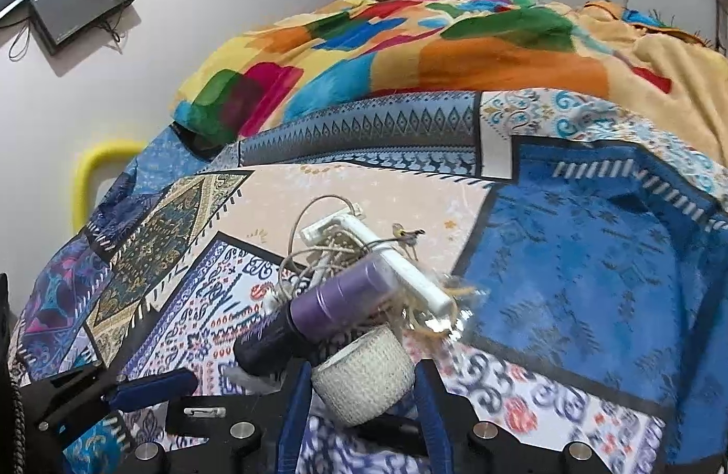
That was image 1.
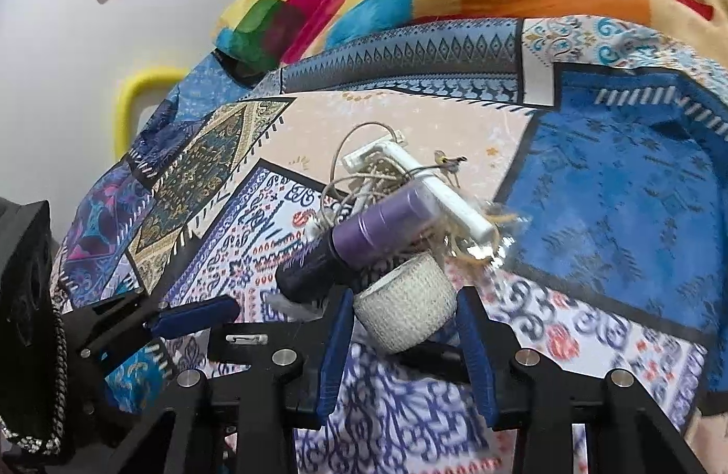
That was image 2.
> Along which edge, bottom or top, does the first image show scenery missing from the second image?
top
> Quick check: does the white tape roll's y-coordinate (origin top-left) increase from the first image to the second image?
no
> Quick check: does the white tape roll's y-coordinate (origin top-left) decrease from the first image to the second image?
yes
